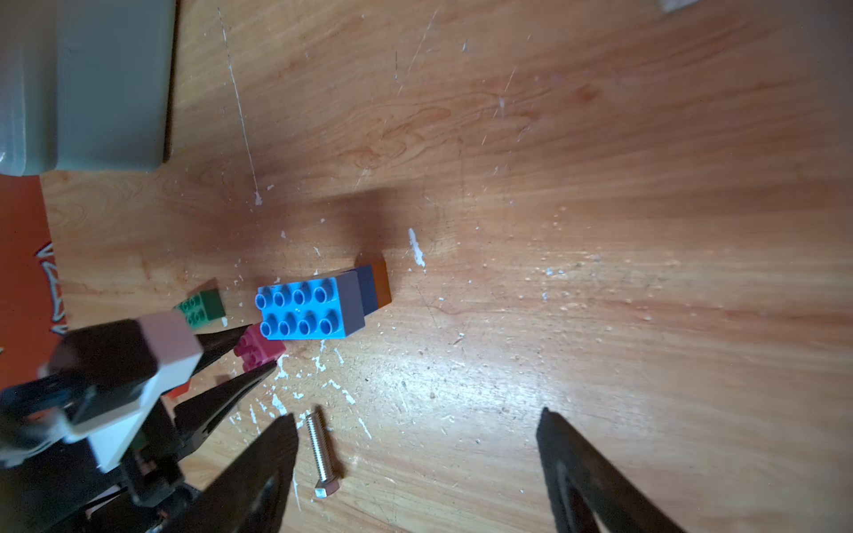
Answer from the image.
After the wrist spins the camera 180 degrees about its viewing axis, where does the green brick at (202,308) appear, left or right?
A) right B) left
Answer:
A
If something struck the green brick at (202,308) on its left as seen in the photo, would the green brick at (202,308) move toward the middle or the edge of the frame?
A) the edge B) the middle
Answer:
B
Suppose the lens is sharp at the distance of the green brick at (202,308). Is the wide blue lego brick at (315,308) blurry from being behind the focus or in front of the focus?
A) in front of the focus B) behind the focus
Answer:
A
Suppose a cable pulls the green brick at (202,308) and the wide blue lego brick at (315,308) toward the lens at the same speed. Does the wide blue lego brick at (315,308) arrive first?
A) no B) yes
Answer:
B
